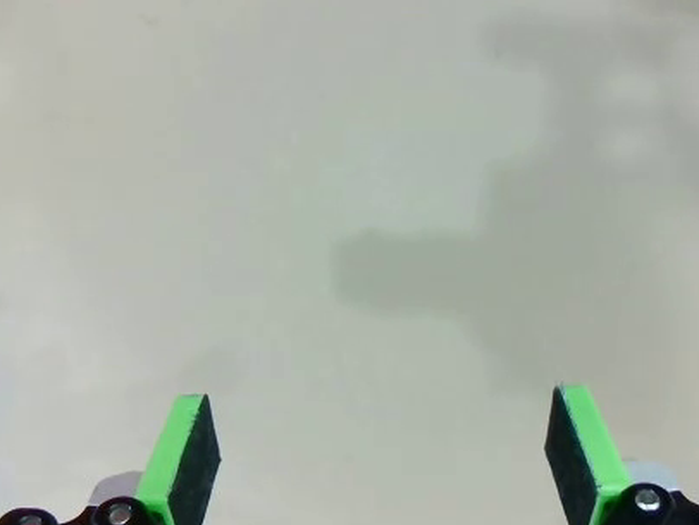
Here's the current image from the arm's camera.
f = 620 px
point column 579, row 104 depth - 26.3 centimeters
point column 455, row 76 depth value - 27.2 centimeters
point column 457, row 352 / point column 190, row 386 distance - 14.6 centimeters
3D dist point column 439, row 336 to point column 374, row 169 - 8.6 centimeters
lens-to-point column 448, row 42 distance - 26.9 centimeters
